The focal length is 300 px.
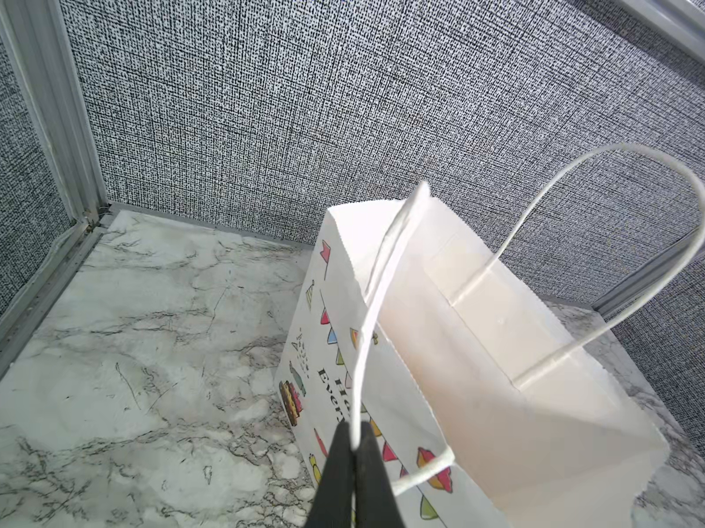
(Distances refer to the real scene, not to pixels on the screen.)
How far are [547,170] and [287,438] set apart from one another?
573 mm

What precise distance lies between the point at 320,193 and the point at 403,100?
189 millimetres

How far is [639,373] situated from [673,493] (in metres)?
0.26

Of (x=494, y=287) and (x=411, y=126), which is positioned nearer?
(x=494, y=287)

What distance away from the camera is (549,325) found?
0.668 ft

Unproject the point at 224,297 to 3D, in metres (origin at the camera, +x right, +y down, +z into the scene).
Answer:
(-0.184, 0.046, 0.420)

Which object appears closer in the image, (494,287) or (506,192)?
(494,287)

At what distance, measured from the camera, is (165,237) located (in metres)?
0.45

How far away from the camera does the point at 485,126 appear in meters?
0.46

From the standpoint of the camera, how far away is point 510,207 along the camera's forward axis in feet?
1.88

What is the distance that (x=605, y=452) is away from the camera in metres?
0.18

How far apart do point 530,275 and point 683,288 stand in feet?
1.07

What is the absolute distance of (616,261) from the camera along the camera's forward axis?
70.6 cm

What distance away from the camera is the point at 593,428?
7.13 inches

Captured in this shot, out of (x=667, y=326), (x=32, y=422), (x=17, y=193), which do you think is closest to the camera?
(x=32, y=422)

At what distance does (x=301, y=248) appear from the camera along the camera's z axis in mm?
542

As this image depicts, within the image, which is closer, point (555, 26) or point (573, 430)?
point (573, 430)

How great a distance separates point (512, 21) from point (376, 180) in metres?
0.26

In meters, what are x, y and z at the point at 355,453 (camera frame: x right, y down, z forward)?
(0.001, 0.045, 0.073)

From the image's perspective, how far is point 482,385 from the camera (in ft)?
0.75

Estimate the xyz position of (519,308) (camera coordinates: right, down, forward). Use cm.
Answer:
(11.9, 3.0, 21.2)

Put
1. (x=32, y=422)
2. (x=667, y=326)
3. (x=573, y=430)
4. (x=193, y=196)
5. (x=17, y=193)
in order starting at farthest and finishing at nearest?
(x=667, y=326), (x=193, y=196), (x=17, y=193), (x=32, y=422), (x=573, y=430)

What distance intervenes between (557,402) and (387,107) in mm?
390
